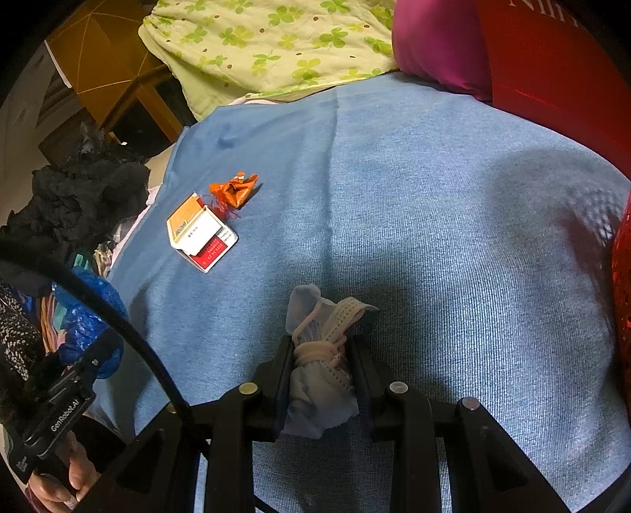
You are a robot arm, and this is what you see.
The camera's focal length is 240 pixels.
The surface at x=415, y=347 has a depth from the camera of 4.2 inches.
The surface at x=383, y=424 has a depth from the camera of 2.5 inches.
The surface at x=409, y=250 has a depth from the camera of 5.3 inches.
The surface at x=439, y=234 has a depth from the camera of 5.2 inches.
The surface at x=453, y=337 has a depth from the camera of 3.9 inches.
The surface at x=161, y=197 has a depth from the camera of 19.7 inches.
